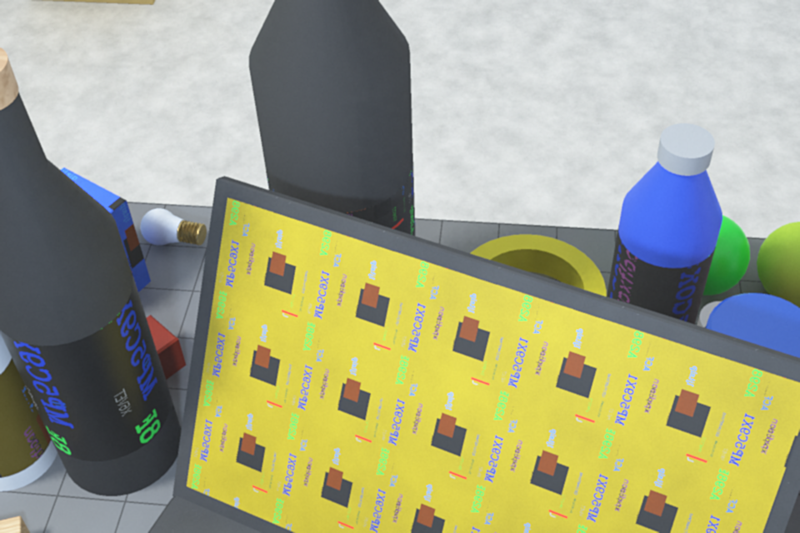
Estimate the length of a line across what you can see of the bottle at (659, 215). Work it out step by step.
True size ≈ 5.8 cm
Opposite edges: (622, 205), (719, 231)
Size in the image = sqrt((719 - 622)^2 + (231 - 205)^2) = 100 px
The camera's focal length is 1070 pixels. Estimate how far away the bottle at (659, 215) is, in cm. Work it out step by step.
Depth = focal length * true size / size in the image = 1070 * 5.8 / 100 = 62.1 cm
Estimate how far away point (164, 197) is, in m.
2.142
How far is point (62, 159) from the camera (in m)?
2.230
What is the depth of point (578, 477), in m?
0.545
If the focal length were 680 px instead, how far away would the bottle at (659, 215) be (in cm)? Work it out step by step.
Depth = focal length * true size / size in the image = 680 * 5.8 / 100 = 39.4 cm
